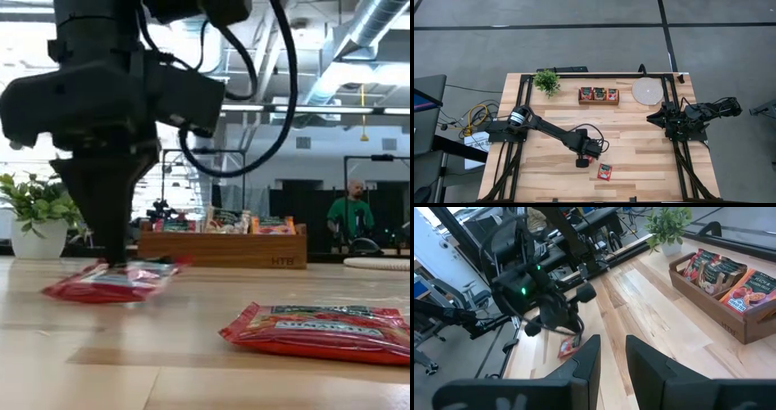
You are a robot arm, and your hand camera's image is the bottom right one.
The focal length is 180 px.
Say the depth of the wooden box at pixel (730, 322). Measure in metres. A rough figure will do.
roughly 0.30 m
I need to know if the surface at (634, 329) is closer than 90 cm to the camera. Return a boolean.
true
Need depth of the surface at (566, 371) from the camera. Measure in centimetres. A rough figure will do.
roughly 6 cm
